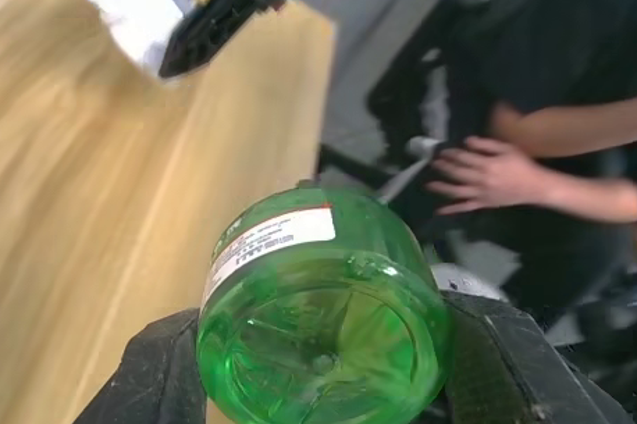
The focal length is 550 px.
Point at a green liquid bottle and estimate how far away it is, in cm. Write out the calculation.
Position in the image: (324, 339)
Opposite edges: (202, 306), (450, 330)
Apparent size = √((450 − 202)² + (330 − 306)²) = 249 px
Real size ≈ 3.9 cm
Distance = focal length × real size ÷ apparent size = 550 × 3.9 ÷ 249 = 8.6 cm
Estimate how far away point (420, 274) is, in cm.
8.4
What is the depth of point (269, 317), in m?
0.087
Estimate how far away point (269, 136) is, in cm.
40.9
